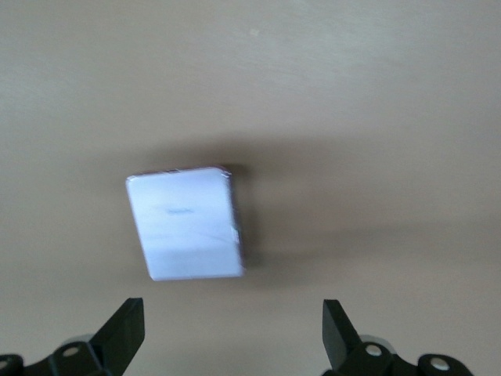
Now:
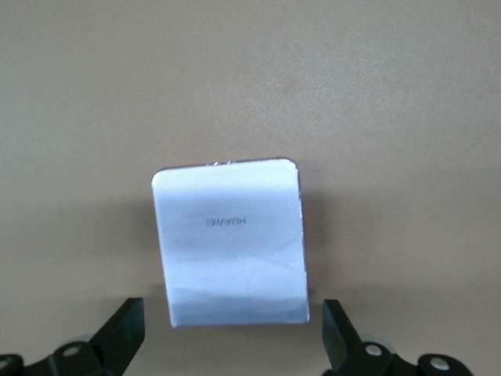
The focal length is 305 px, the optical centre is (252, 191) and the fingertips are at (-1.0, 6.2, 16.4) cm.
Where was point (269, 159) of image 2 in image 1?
[206, 167]
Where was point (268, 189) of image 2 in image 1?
[205, 189]
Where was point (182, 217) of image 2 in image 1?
[150, 208]
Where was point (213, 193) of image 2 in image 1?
[169, 192]
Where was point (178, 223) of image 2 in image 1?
[148, 213]
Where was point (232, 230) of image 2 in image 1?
[184, 217]
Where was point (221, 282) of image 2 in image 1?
[181, 251]
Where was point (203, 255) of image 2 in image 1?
[167, 234]
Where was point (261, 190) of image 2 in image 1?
[201, 191]
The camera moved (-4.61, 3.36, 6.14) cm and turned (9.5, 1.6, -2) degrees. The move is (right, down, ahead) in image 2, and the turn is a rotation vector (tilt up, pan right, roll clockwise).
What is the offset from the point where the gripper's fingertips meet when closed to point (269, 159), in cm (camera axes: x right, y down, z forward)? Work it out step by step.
Same point in image 1: (206, 167)
Lens distortion: small
Without the rotation = (206, 167) rotated by (-9.5, -1.6, 2) degrees = (197, 216)
Parallax in x = 197 − 269 = -72 px
Pixels from centre = 197 − 252 = -55 px
Depth = (focal length × move right − pixels from centre × move ahead) ÷ parallax = (305 × (-4.61) − (-55) × 6.14) ÷ (-72) = (-1406.05 − (-337.7)) ÷ (-72) = -1068.35 ÷ (-72) = 14.8 cm
Right of the camera = (x − centre x) × depth ÷ focal length = (269 − 252) × 14.8 ÷ 305 = 0.8 cm
Down from the camera = (y − centre y) × depth ÷ focal length = (159 − 191) × 14.8 ÷ 305 = -1.6 cm
From the fingertips = (right, down, depth) − fingertips = (0.8, -1.6, 14.8) − (-1.0, 6.2, 16.4) = (1.8, -7.8, -1.6) cm
Between the fingers? no
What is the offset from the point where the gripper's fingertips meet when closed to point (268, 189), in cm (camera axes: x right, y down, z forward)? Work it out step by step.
Same point in image 1: (205, 189)
Lens distortion: small
Without the rotation = (205, 189) rotated by (-9.5, -1.6, 2) degrees = (195, 238)
Parallax in x = 195 − 268 = -73 px
Pixels from centre = 195 − 252 = -57 px
Depth = (focal length × move right − pixels from centre × move ahead) ÷ parallax = (305 × (-4.61) − (-57) × 6.14) ÷ (-73) = (-1406.05 − (-349.98)) ÷ (-73) = -1056.07 ÷ (-73) = 14.5 cm
Right of the camera = (x − centre x) × depth ÷ focal length = (268 − 252) × 14.5 ÷ 305 = 0.8 cm
Down from the camera = (y − centre y) × depth ÷ focal length = (189 − 191) × 14.5 ÷ 305 = -0.1 cm
From the fingertips = (right, down, depth) − fingertips = (0.8, -0.1, 14.5) − (-1.0, 6.2, 16.4) = (1.8, -6.3, -1.9) cm
Between the fingers? no
